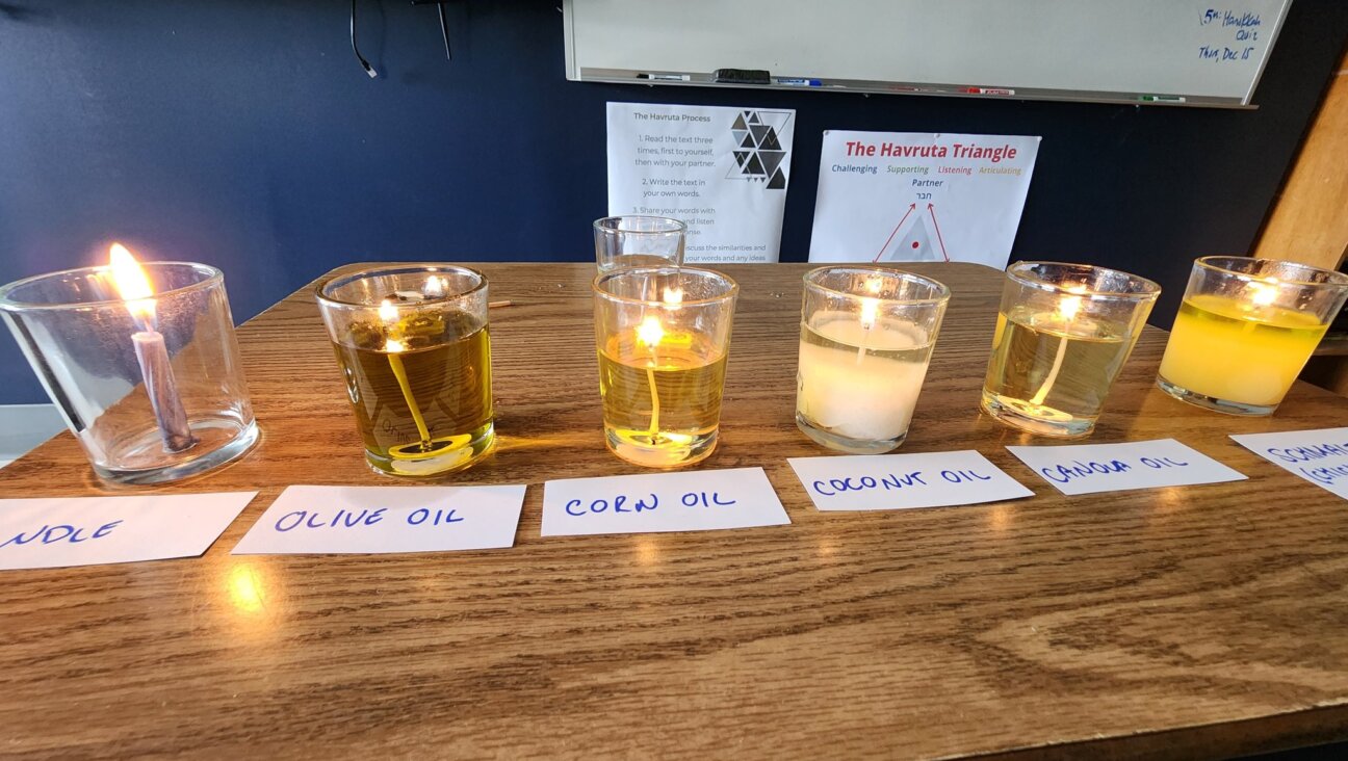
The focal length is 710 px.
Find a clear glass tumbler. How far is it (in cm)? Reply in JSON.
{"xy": [414, 364], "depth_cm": 22.5}
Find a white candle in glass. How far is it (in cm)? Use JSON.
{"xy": [150, 350], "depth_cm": 22.7}
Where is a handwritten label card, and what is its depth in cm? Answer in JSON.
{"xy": [385, 520], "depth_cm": 21.5}
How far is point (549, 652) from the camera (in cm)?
17.4
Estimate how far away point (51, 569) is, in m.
0.19
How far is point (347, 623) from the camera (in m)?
0.18
